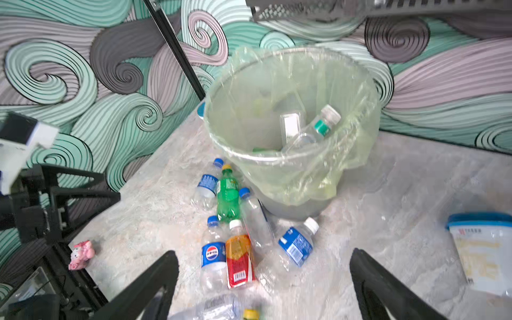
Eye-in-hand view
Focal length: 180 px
[request] My fingers vs the green-labelled bottle at 228,207: how far apart, left to right?
Options: right: 84 mm | left: 84 mm
[reply] left: 84 mm
[request] How much farther forward along the approach axis is the green-labelled bottle at 228,207 than the fingertips?
Options: 61 mm | 295 mm | 134 mm | 28 mm
[reply] 295 mm
